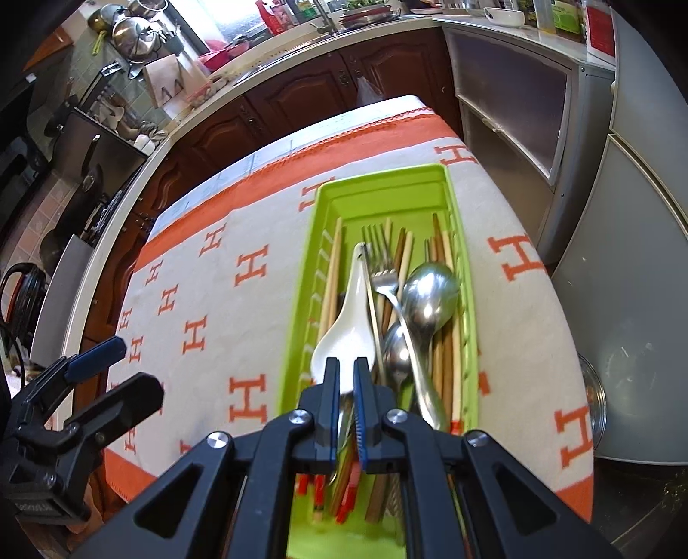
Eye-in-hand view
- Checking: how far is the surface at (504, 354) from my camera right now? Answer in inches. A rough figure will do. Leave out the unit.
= 6
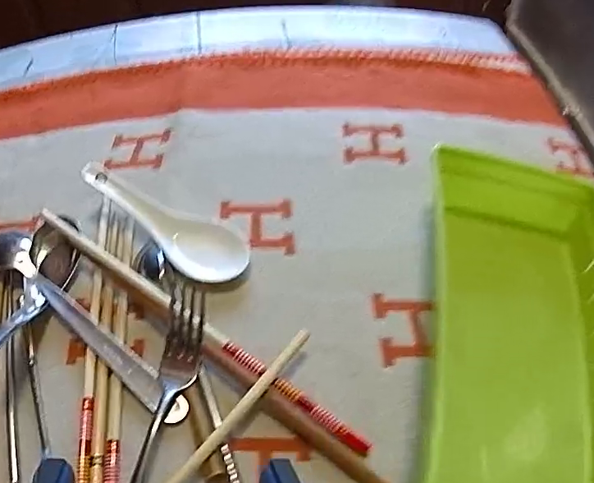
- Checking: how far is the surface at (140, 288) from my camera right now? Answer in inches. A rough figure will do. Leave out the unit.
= 11
